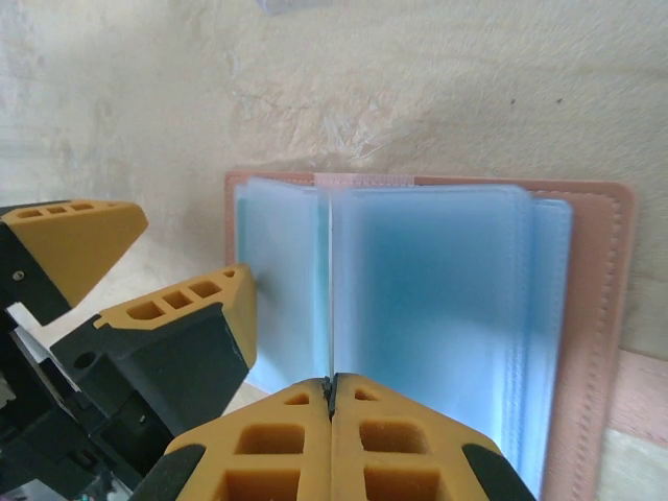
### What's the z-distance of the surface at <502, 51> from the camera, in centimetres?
Approx. 11.2 cm

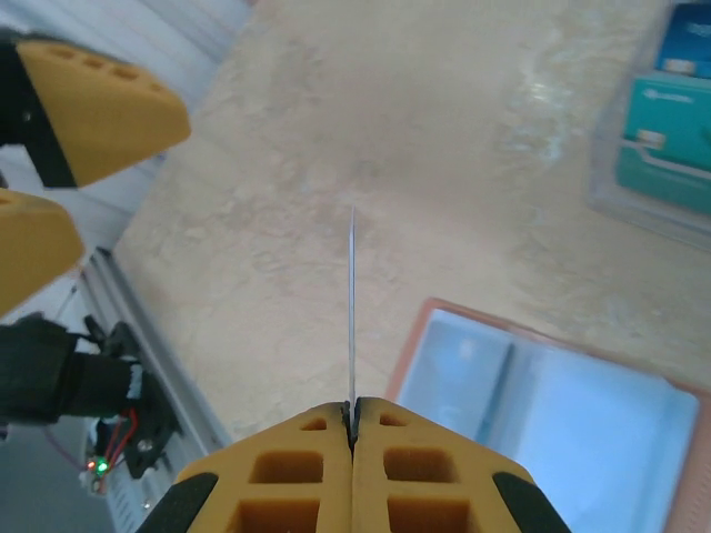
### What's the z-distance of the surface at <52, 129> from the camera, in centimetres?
Approx. 17.8 cm

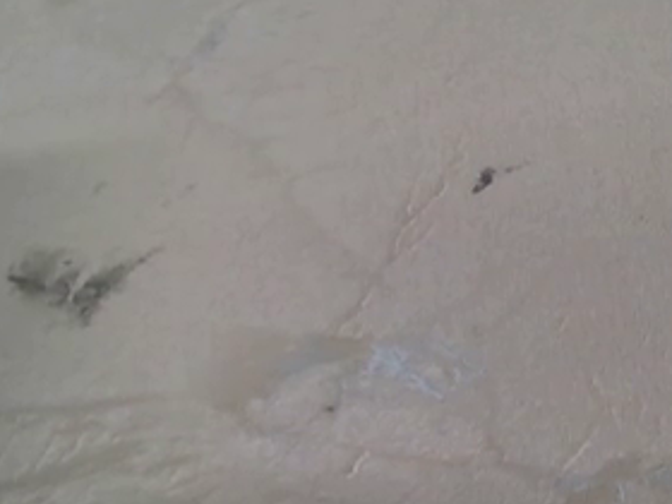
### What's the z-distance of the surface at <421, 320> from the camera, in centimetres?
Approx. 19.8 cm

